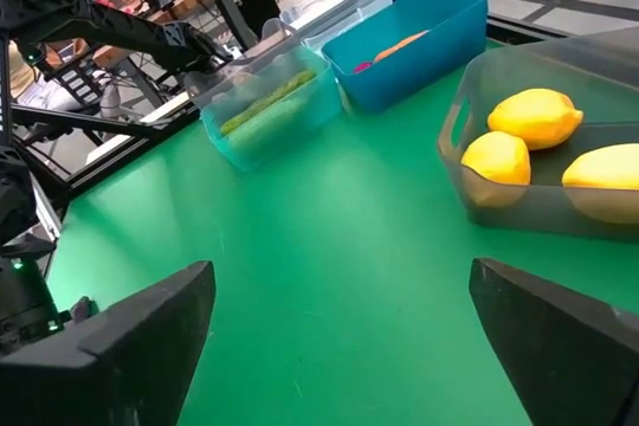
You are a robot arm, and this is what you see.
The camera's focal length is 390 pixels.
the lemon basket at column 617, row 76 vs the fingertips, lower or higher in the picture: higher
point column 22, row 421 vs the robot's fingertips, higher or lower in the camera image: lower
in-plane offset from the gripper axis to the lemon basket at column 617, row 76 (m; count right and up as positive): 0.25, 0.05
